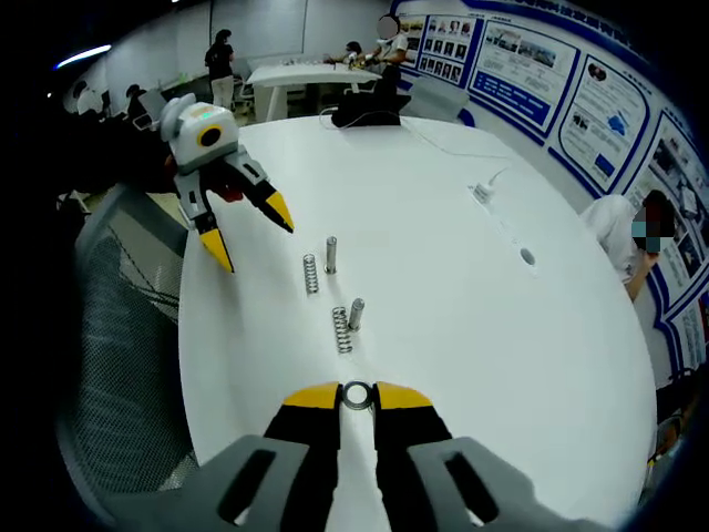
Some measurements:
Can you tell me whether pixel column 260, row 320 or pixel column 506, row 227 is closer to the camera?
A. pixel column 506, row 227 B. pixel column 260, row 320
B

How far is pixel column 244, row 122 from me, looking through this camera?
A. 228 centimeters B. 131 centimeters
A

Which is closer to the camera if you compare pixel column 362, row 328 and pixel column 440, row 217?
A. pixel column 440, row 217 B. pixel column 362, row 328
B

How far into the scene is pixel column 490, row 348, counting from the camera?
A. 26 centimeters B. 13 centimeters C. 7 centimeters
A

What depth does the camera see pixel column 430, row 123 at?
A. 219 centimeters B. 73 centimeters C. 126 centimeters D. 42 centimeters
B

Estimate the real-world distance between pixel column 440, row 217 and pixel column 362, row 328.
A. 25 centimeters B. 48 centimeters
A

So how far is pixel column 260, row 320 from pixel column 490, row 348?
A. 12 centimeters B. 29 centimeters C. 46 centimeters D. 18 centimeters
B

